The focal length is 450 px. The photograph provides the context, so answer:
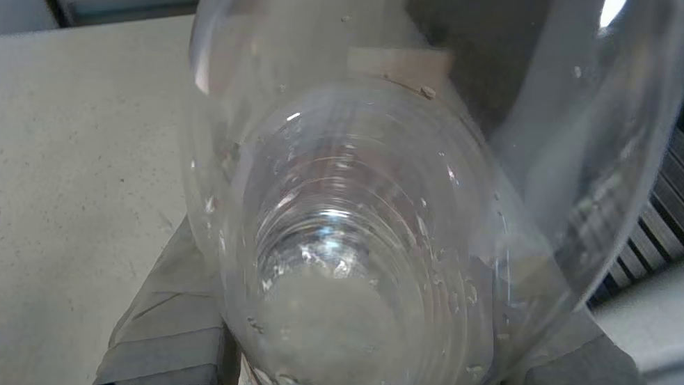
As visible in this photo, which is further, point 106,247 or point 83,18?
point 83,18

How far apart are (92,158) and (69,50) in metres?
0.203

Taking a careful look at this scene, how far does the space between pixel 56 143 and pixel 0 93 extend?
124 millimetres

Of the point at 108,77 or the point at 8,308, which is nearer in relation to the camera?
the point at 8,308

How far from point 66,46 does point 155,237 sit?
0.345 metres

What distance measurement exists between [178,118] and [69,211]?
0.166 meters

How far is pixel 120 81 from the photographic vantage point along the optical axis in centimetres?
57.2

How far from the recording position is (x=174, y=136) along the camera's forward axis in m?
0.532

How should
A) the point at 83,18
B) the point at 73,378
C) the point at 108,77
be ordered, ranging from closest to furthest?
1. the point at 73,378
2. the point at 108,77
3. the point at 83,18

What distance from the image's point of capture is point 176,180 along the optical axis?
497mm

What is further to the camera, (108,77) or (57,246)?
(108,77)

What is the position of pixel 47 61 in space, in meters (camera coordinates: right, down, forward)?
(-0.403, -0.179, 0.578)

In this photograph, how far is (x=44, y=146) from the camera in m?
0.504

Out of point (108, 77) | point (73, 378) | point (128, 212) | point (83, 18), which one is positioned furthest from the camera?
point (83, 18)

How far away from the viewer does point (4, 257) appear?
42.6 centimetres

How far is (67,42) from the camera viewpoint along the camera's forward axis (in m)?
0.601

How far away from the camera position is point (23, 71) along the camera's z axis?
22.21 inches

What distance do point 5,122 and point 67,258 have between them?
8.68 inches

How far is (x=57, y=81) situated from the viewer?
1.843ft

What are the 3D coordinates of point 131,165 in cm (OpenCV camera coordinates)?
(-24.6, -3.1, 50.4)

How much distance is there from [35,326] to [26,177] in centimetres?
18.0

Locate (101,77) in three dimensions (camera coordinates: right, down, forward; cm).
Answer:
(-32.1, -15.3, 57.2)

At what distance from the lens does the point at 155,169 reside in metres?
0.503
